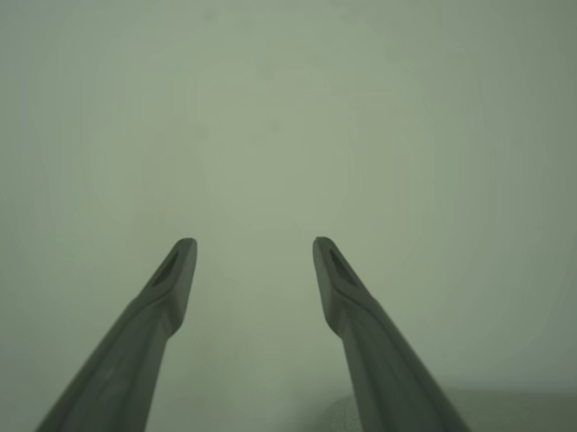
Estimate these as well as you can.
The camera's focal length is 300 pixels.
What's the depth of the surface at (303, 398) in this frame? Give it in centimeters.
41.4
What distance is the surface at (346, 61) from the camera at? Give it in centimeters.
35.7
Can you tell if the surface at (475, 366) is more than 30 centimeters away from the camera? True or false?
True.
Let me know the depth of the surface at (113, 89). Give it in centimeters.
35.2
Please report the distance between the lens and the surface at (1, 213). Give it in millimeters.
367
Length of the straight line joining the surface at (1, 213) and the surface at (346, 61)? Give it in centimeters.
49.0
